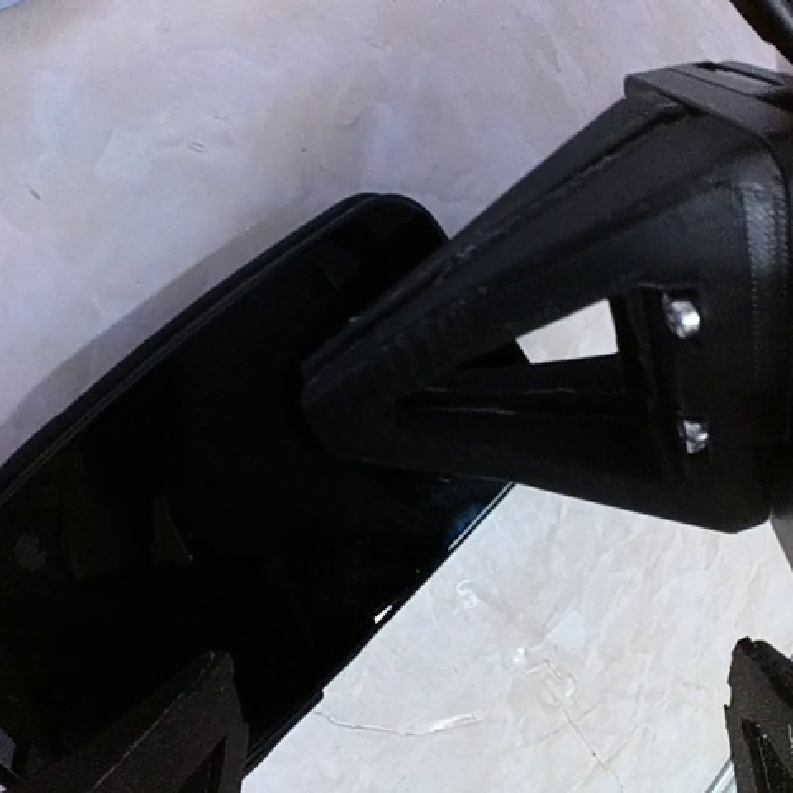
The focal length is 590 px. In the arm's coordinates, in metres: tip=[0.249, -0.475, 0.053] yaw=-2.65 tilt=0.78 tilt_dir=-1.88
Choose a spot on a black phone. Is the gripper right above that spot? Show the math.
Black phone: pixel (159, 564)
Spot straight below the gripper: (390, 633)
Offset right in the picture ~ -0.049 m
Offset up in the picture ~ 0.021 m
Picture right, in the arm's axes = (cos(yaw), sin(yaw)) = (cos(-2.65), sin(-2.65)) = (-0.882, -0.472)
Picture up, in the arm's axes = (-sin(yaw), cos(yaw)) = (0.472, -0.882)
Move = offset right * picture right + offset up * picture up = -0.049 * (-0.882, -0.472) + 0.021 * (0.472, -0.882) = (0.053, 0.005) m
New position = tip + move = (0.249, -0.475) + (0.053, 0.005) = (0.302, -0.470) m
Length of the move = sqrt(0.053**2 + 0.005**2) = 0.053 m
Lined up (within 0.02 m)? 0.053 >= 0.02, so no
